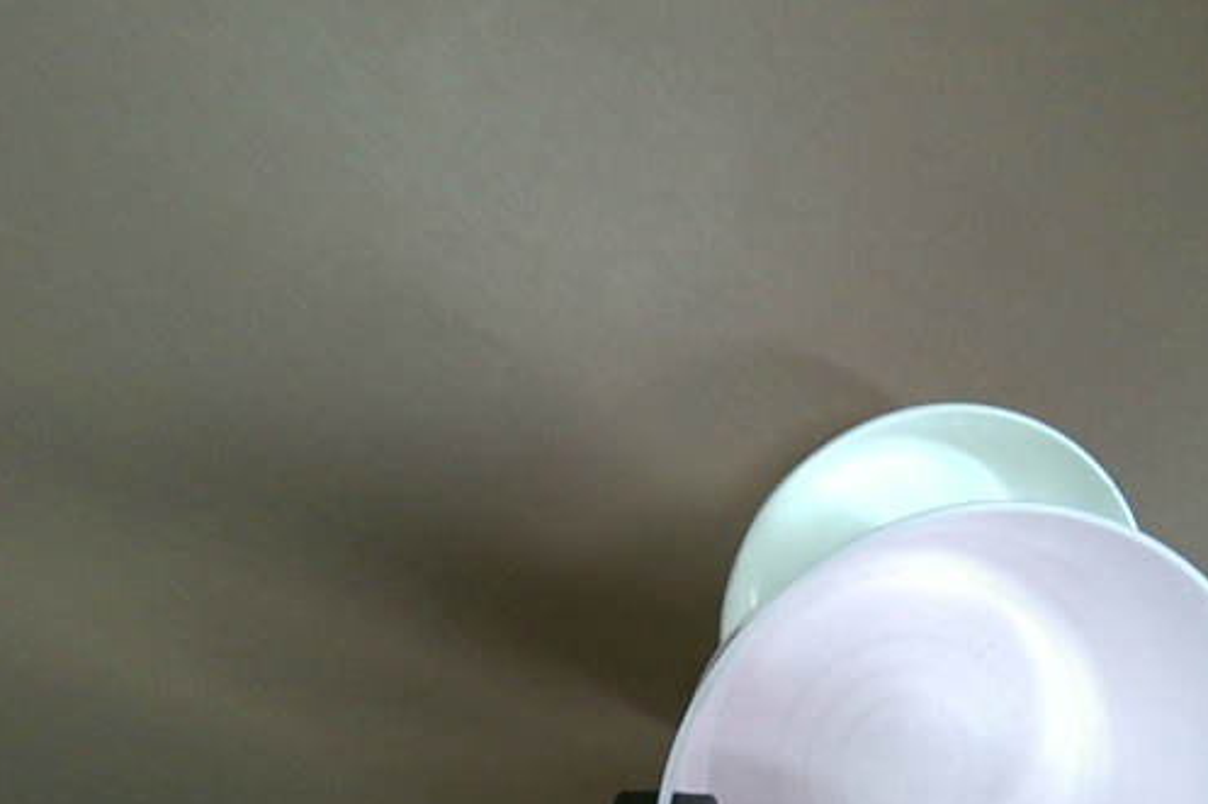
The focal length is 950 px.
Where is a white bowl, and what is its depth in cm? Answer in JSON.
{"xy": [910, 472], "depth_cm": 27.8}
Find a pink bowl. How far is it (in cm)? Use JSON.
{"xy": [1007, 778], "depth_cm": 20.9}
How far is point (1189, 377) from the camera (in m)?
0.296
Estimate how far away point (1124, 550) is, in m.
0.165
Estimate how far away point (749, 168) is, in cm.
26.6
